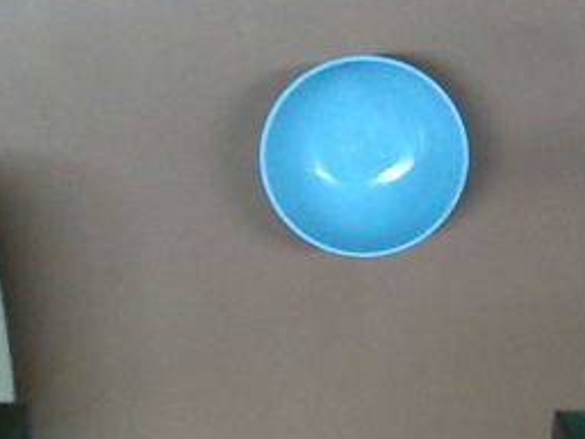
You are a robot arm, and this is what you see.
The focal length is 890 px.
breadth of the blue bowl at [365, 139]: 0.14 m.
